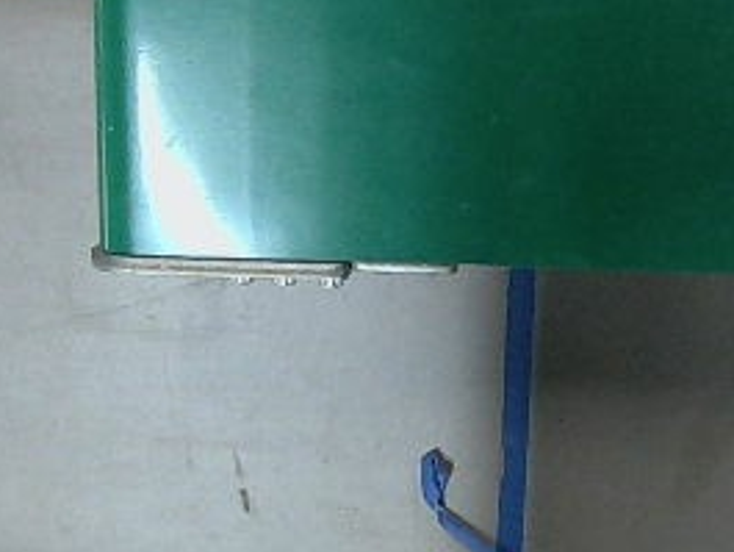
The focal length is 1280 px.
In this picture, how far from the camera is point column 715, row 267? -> 15.5 inches or so.
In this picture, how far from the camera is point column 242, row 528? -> 19.8 inches or so.
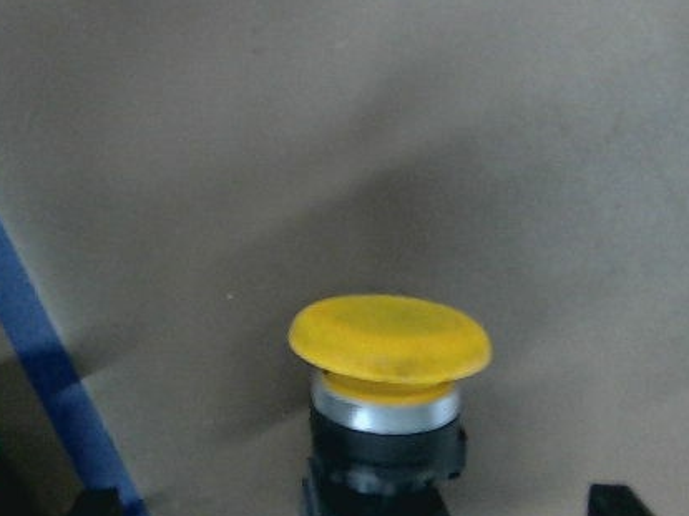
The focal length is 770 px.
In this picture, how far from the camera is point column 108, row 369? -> 6.8 inches or so.
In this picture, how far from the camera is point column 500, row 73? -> 7.1 inches or so.
